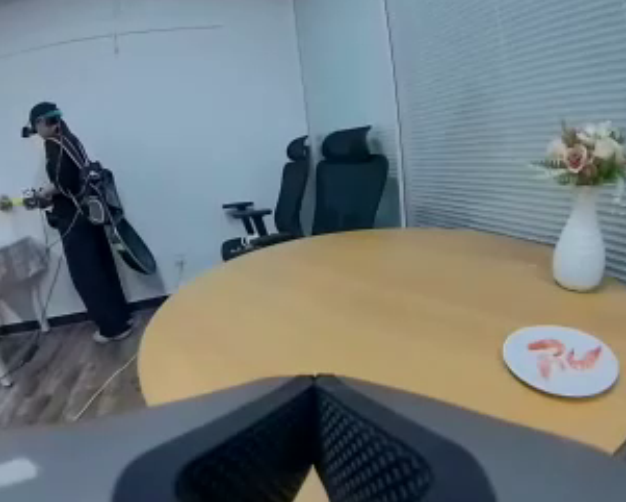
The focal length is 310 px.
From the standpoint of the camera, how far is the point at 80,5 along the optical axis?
1.633 m

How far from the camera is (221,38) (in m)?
2.017

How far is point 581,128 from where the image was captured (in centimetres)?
41.5

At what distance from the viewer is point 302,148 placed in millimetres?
2136

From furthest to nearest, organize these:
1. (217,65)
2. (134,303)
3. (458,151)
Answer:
(134,303), (217,65), (458,151)

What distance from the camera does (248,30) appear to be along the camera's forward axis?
2.046 metres

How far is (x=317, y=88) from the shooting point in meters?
1.923

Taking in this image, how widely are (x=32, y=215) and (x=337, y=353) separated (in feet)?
8.503

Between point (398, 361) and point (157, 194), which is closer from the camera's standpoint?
point (398, 361)

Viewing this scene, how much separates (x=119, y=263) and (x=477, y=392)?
253.3 centimetres

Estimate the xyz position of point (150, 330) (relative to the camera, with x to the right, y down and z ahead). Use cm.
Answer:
(-30.3, 15.2, 54.9)

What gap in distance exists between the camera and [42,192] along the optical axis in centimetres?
152.1

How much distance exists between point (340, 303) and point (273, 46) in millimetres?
2279

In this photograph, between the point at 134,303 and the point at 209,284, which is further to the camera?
the point at 134,303

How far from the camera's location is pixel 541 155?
729 millimetres

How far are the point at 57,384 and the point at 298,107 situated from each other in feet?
8.114

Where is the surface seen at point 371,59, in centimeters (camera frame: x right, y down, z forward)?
(27.7, -90.1, 131.3)

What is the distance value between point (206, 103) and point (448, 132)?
1.810 m

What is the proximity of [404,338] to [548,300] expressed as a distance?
28.5 cm

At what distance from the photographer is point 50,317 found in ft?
6.881

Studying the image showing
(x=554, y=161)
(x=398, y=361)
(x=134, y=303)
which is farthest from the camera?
(x=134, y=303)

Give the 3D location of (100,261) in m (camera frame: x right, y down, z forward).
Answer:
(-1.390, 0.089, 1.843)

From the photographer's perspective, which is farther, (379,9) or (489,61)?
(379,9)
